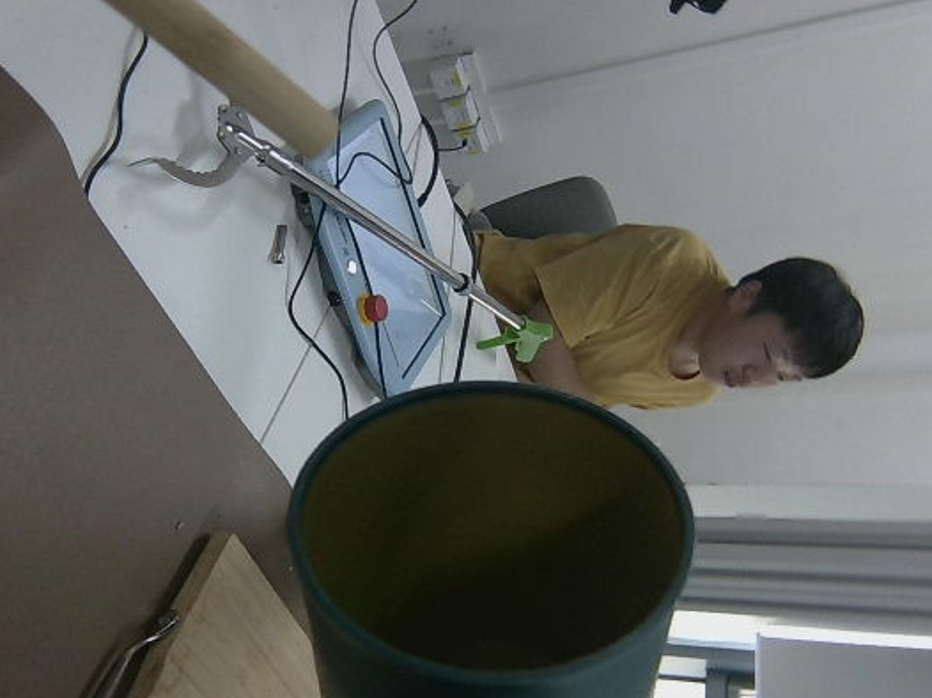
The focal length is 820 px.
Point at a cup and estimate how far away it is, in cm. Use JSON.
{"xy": [537, 651], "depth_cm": 22.0}
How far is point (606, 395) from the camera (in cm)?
161.5
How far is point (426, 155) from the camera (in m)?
1.145
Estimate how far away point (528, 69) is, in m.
2.358
